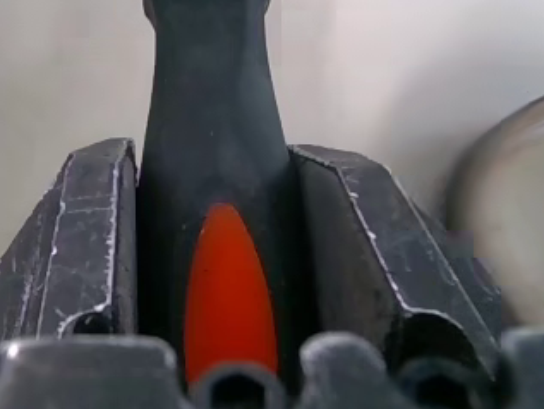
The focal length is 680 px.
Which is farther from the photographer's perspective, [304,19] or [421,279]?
[304,19]

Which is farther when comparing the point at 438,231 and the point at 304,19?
the point at 304,19

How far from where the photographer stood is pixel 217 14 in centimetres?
9.2

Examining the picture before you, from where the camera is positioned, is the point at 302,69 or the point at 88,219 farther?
the point at 302,69

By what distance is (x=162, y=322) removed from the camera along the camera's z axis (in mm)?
76

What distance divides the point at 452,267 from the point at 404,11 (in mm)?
78

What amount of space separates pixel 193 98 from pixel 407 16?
6.3 cm

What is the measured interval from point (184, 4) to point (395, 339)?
0.05 metres

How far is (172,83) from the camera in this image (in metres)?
0.09

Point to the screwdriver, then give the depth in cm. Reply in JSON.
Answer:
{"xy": [205, 78], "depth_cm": 8.9}

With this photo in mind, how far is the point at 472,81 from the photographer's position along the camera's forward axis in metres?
0.14

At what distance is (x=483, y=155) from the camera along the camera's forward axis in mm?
126

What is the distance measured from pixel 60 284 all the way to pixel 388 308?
0.03 m

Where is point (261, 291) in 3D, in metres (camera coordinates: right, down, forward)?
(-0.001, 0.010, 0.078)

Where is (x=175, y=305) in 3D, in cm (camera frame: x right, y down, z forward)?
(-1.1, 1.1, 7.7)

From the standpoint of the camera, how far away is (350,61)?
5.19 inches

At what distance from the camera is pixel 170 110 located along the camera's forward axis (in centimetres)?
8.8

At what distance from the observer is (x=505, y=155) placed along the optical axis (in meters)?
0.12
